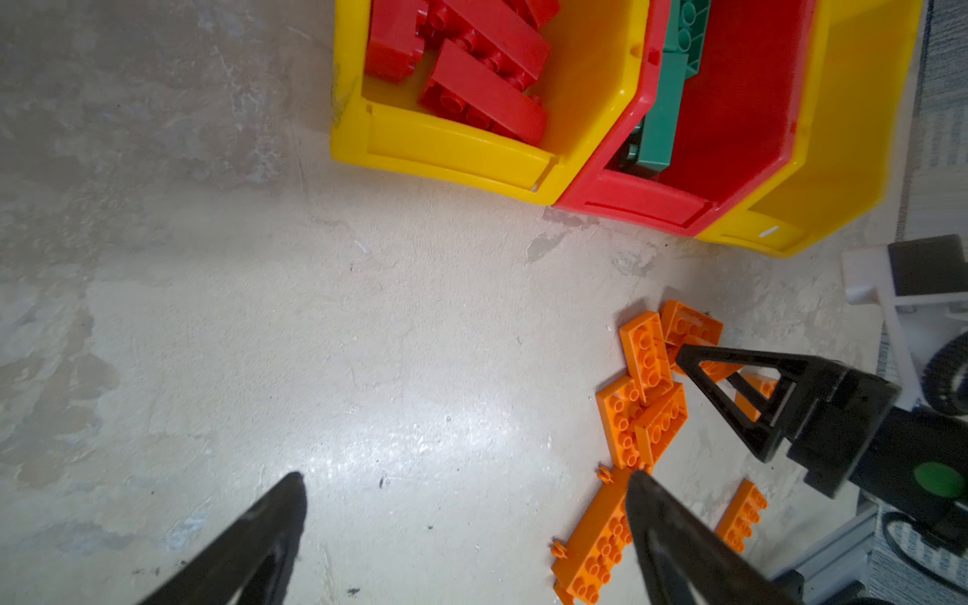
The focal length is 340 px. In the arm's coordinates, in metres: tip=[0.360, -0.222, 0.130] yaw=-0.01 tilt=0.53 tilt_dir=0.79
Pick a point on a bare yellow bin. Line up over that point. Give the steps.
Bare yellow bin: pixel (384, 133)
Going straight down, the gripper lands at: (387, 367)
Offset right in the image ≈ -0.006 m
Offset up in the image ≈ 0.109 m
Image right, in the arm's axes = (cos(yaw), sin(yaw)) = (cos(-0.01), sin(-0.01)) = (1.000, -0.010)
Image up, in the arm's axes = (-sin(yaw), cos(yaw)) = (0.010, 1.000)
Move = offset right × image right + offset up × image up = -0.006 × (1.000, -0.010) + 0.109 × (0.010, 1.000) = (-0.005, 0.109) m
Target = tip + move = (0.360, -0.222) + (-0.005, 0.109) = (0.355, -0.113) m
Length of the move = √((-0.005)² + 0.109²) = 0.109 m
Lined up before the move (within 0.02 m)? 0.109 ≥ 0.02, so no
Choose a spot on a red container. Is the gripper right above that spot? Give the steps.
Red container: pixel (741, 97)
Going straight down, the gripper lands at: (387, 367)
Offset right in the image ≈ 0.210 m
Offset up in the image ≈ 0.150 m
Image right, in the arm's axes = (cos(yaw), sin(yaw)) = (cos(-0.01), sin(-0.01)) = (1.000, -0.010)
Image up, in the arm's axes = (-sin(yaw), cos(yaw)) = (0.010, 1.000)
Move = offset right × image right + offset up × image up = 0.210 × (1.000, -0.010) + 0.150 × (0.010, 1.000) = (0.211, 0.148) m
Target = tip + move = (0.360, -0.222) + (0.211, 0.148) = (0.571, -0.074) m
Length of the move = √(0.211² + 0.148²) = 0.258 m
Lined up (within 0.02 m)? 0.258 ≥ 0.02, so no
